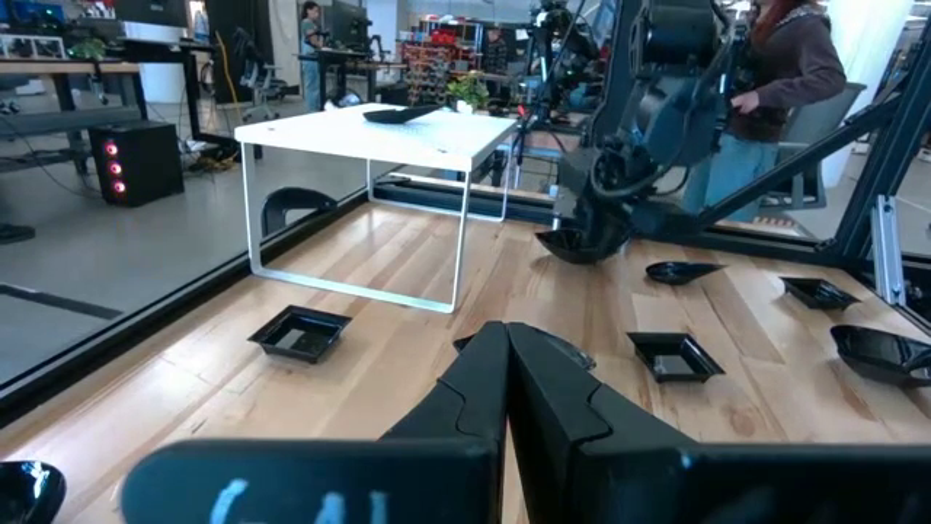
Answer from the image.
[request] How far sideways, vertically and forward or back is the platform at [195, 386] from the tool tip? Reply in plain English.
[reply] The three-part move needed to put the fingertips on the platform at [195, 386] is 21.0 centimeters to the left, 14.4 centimeters down and 19.4 centimeters forward.
[request] On which side, left or right, of the fingers is the square black plate at [298, 334]? Reply in plain English.
[reply] To center on the square black plate at [298, 334], the arm must translate left.
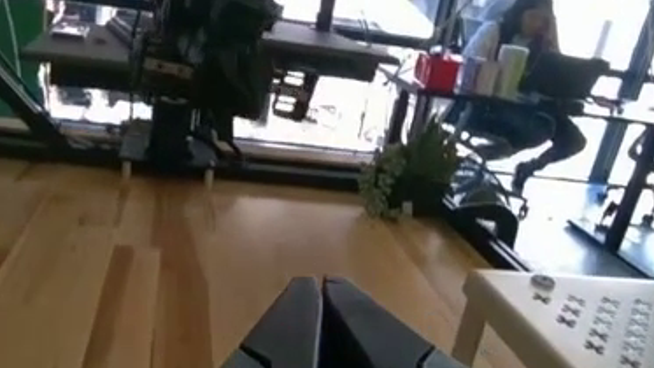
[request] How far sideways, vertically and forward or back is the white perforated platform at [632, 346] from the tool tip? Reply in plain English.
[reply] The three-part move needed to put the fingertips on the white perforated platform at [632, 346] is 12.2 centimeters to the right, 6.6 centimeters down and 7.9 centimeters forward.
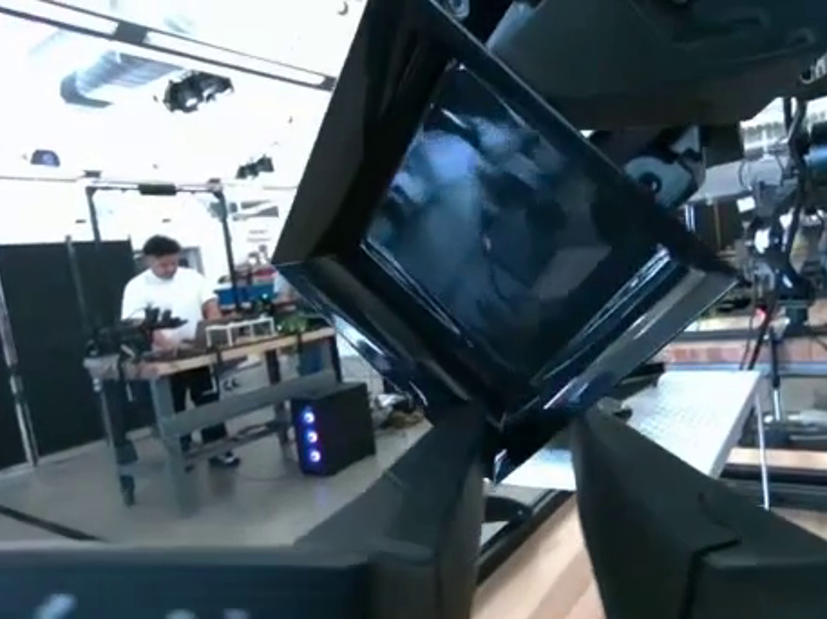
[request] How far sideways, vertically and forward or back is the glossy black square plate at [503, 272] from the tool tip? Reply in plain English.
[reply] The three-part move needed to put the fingertips on the glossy black square plate at [503, 272] is 0.7 centimeters to the left, 2.7 centimeters up and 1.3 centimeters forward.
